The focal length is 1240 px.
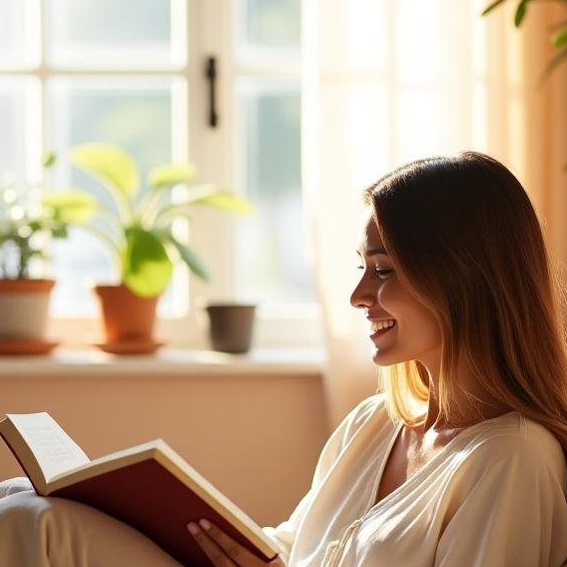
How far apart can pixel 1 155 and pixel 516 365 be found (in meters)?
2.13

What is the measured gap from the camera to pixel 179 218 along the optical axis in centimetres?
336

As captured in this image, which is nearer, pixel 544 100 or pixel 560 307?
pixel 560 307

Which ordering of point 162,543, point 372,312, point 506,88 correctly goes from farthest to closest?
point 506,88
point 372,312
point 162,543

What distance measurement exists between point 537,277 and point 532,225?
0.22 feet

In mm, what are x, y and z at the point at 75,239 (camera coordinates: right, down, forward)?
(-570, -121, 3398)

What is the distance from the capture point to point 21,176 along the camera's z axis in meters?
3.39

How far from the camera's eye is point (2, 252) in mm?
3179

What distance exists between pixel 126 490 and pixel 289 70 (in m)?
2.17

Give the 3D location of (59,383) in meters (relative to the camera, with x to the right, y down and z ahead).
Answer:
(-0.57, 0.25, 3.12)

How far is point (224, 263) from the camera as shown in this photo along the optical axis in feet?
11.1

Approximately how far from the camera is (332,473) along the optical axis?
184 cm

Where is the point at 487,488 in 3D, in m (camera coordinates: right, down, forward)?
(0.24, 0.24, 1.46)

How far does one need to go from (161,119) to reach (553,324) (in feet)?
6.51

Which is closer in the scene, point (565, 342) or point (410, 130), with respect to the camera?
point (565, 342)

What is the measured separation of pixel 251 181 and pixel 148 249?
1.51 feet

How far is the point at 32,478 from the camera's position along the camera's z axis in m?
1.43

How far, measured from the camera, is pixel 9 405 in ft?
10.2

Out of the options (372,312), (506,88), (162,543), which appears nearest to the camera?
(162,543)

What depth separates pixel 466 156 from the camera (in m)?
1.64

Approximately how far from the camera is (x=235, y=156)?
11.1 ft

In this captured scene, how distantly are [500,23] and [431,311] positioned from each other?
1.58m
